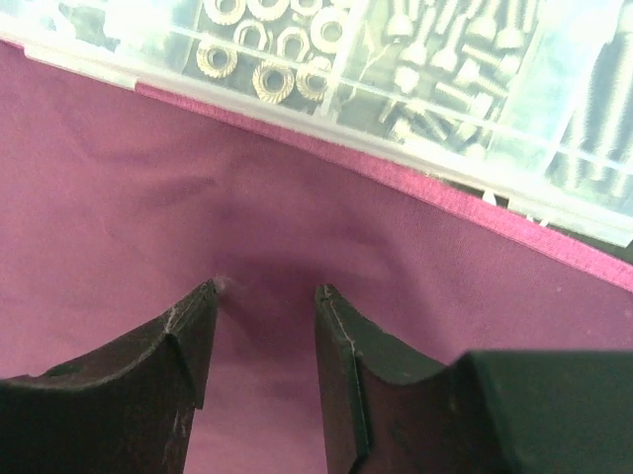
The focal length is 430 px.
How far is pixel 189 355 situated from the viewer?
10.2 centimetres

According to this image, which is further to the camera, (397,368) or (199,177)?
(199,177)

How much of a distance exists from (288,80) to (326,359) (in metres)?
0.084

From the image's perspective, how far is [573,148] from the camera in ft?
0.437

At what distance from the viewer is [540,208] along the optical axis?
0.142m

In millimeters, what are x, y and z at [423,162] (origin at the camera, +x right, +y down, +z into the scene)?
(33, -23, 138)

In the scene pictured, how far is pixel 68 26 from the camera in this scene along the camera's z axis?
0.444 ft

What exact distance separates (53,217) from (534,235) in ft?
0.559

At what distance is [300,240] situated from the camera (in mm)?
151

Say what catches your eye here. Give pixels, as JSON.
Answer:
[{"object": "clear plastic compartment box", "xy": [418, 69]}]

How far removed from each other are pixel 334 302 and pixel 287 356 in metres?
0.051

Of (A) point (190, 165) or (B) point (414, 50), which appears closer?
(B) point (414, 50)

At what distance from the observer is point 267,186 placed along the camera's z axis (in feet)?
0.483

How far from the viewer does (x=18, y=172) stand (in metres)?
0.149

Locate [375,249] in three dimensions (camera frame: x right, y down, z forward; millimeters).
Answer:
(20, 4, 151)

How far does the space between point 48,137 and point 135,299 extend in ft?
0.218

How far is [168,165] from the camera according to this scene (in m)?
0.147

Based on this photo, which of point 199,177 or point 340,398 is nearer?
point 340,398
